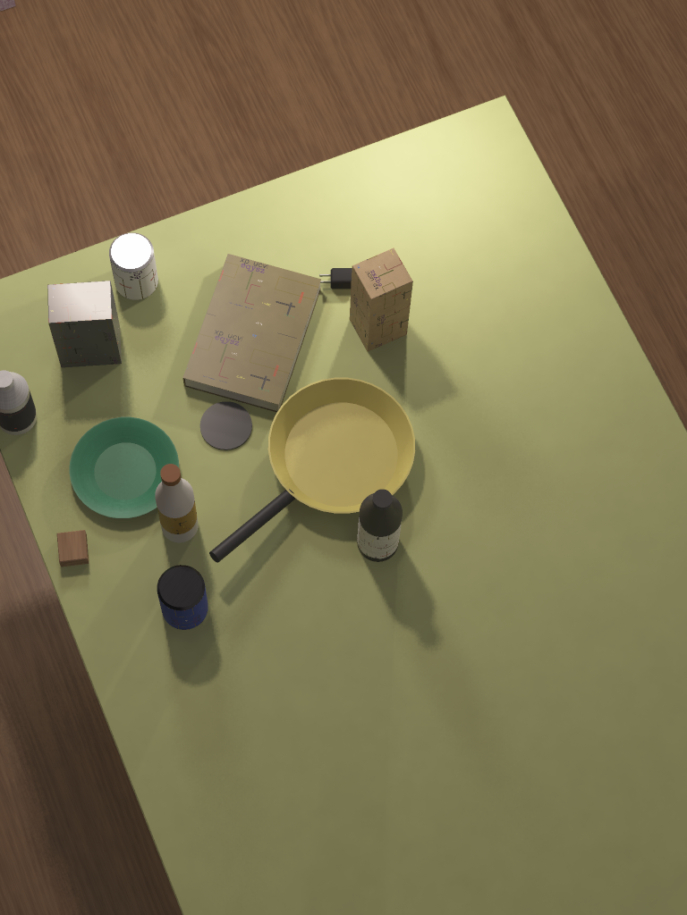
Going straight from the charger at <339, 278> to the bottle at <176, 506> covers 2 ft.
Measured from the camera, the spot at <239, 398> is 10 ft away.
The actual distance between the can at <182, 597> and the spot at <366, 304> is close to 2 ft.
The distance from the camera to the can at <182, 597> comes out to 9 ft.
